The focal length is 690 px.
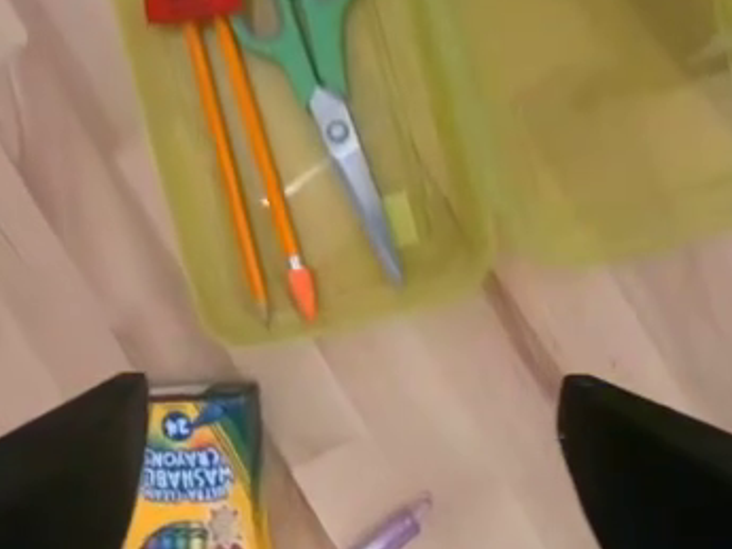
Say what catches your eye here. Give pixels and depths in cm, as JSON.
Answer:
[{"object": "crayon box", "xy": [196, 518], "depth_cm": 33.7}, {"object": "translucent yellow pouch", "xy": [472, 109], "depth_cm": 32.7}]

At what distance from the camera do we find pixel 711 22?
1.058 ft

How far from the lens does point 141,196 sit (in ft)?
1.16

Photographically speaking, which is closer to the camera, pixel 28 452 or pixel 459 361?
pixel 28 452

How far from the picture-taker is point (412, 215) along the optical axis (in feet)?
1.12

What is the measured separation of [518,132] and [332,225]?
99mm

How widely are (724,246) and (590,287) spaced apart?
0.196 feet

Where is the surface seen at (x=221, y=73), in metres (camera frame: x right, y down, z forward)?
(-0.074, -0.103, 0.344)

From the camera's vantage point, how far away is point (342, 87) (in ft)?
1.10

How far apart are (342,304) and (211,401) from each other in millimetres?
82

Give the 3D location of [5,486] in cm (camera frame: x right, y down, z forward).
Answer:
(-3.5, 2.1, 6.3)

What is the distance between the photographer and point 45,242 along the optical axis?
36.1cm

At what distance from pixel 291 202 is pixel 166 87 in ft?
0.29

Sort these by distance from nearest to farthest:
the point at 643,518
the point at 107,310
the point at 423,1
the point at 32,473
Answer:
1. the point at 32,473
2. the point at 643,518
3. the point at 423,1
4. the point at 107,310

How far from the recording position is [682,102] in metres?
0.33

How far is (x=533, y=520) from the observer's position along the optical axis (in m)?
0.35

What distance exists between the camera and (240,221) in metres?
0.34

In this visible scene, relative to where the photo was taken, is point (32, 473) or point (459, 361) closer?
point (32, 473)
